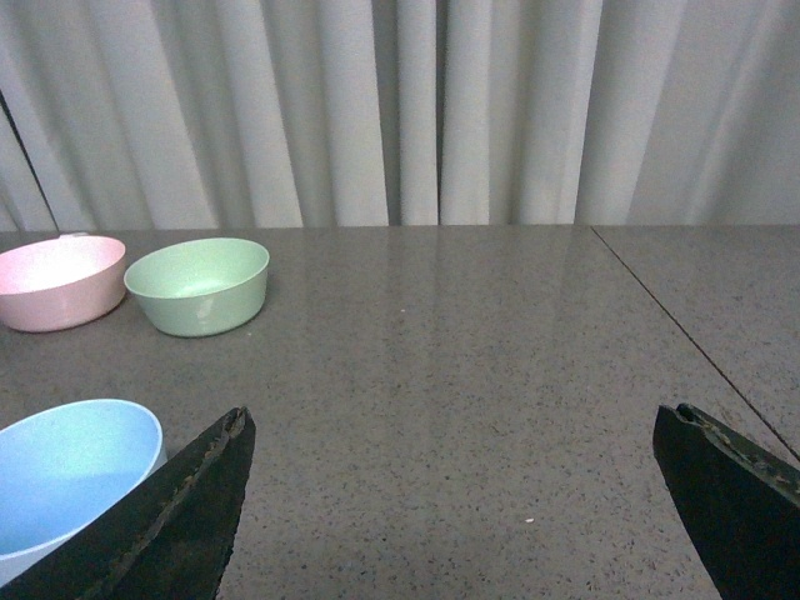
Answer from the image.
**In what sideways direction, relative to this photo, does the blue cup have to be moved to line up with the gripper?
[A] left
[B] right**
B

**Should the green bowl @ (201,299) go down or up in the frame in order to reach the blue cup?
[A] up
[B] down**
B

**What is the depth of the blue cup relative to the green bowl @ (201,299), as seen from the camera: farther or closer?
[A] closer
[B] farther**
A

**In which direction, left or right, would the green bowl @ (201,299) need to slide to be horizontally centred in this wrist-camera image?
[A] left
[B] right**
B

